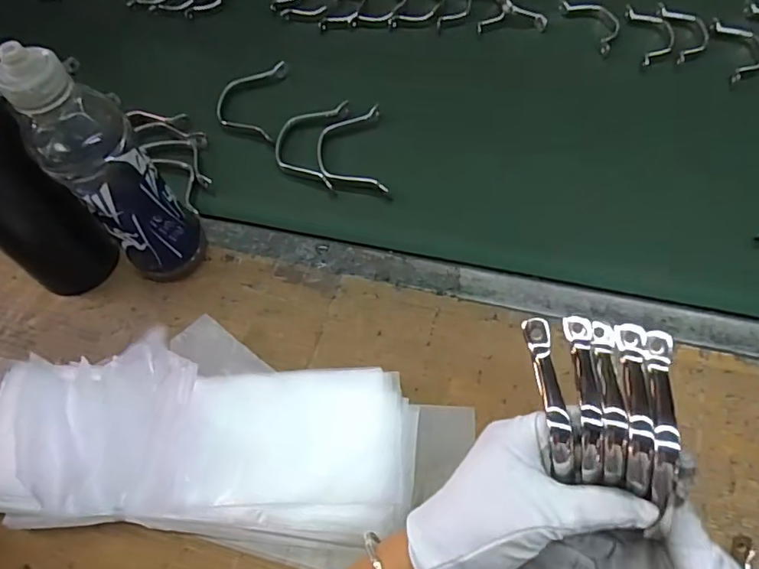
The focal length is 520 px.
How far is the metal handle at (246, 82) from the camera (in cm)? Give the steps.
Endpoints: (282, 60), (266, 142)
Physical size ~ 9.8 cm
Size in pixels = sqrt((282 - 266)**2 + (142 - 60)**2) = 84 px
Distance from the camera = focal length * physical size / size in pixels = 520 * 9.8 / 84 = 60.7 cm
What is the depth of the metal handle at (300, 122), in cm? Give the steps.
Endpoints: (346, 100), (330, 191)
Physical size ~ 9.9 cm
Size in pixels = sqrt((346 - 330)**2 + (191 - 100)**2) = 92 px
Distance from the camera = focal length * physical size / size in pixels = 520 * 9.9 / 92 = 56.0 cm
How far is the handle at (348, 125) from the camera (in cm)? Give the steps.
Endpoints: (377, 104), (377, 190)
Physical size ~ 9.1 cm
Size in pixels = 190 - 104 = 86 px
Distance from the camera = focal length * physical size / size in pixels = 520 * 9.1 / 86 = 55.0 cm
